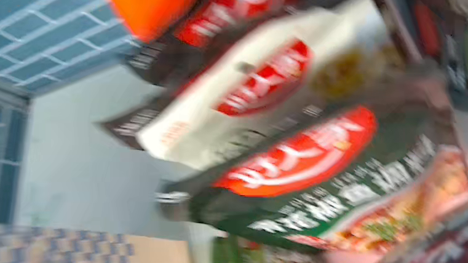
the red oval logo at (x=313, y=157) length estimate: 10.2 cm
